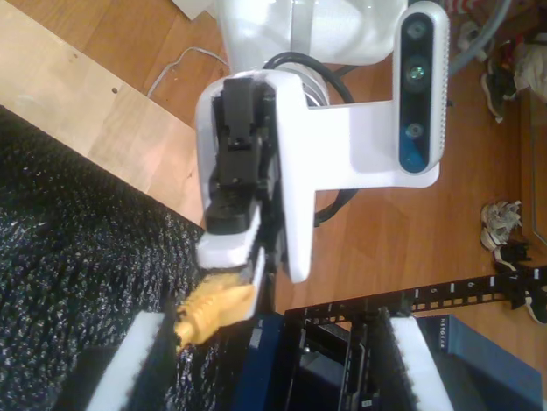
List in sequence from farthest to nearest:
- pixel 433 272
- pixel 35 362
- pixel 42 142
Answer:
pixel 433 272 → pixel 42 142 → pixel 35 362

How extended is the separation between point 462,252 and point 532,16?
2374 millimetres

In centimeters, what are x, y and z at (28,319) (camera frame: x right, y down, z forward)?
(-22.3, 10.4, 49.3)

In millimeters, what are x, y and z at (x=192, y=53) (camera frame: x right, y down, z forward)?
(-302, -569, 2015)

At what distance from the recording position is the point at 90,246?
54.7cm

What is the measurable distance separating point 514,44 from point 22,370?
476.5 cm

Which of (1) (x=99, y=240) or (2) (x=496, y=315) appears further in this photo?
(2) (x=496, y=315)

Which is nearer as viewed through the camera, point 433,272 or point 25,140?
point 25,140

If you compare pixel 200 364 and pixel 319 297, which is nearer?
pixel 200 364

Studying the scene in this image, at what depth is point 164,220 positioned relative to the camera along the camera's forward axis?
61.4 cm

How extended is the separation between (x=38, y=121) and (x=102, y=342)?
292mm

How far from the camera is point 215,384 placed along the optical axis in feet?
2.028

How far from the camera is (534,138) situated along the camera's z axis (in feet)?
13.101

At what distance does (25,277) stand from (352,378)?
1.185 feet

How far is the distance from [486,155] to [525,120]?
3.078 feet

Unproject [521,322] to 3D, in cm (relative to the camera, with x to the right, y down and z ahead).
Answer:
(150.6, 71.4, 325.2)

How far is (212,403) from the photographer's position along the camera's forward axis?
609 mm

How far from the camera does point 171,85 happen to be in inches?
75.71

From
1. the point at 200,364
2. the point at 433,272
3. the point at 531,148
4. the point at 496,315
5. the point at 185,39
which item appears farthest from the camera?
the point at 531,148

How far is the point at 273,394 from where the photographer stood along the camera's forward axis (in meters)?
0.722

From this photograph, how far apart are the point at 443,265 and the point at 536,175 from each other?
4.999 feet

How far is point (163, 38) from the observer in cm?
193.6

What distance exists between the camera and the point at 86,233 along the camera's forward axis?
1.793 ft
